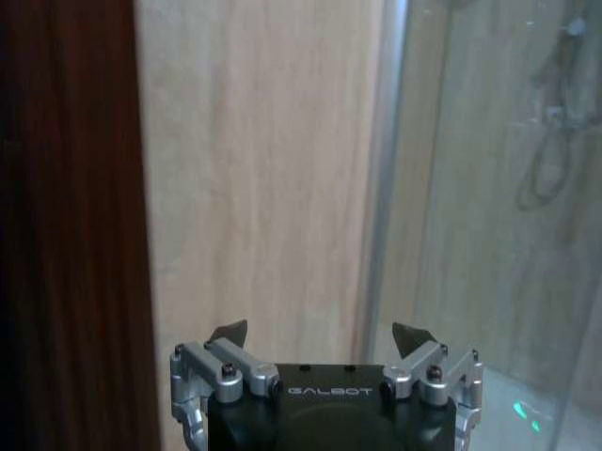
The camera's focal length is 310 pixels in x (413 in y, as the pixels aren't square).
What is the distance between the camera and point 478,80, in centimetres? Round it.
56 centimetres
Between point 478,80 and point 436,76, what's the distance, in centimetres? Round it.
7 centimetres
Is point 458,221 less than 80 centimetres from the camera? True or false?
True
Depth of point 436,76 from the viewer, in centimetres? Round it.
60 centimetres
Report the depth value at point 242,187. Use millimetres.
357 millimetres
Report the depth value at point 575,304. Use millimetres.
533 millimetres
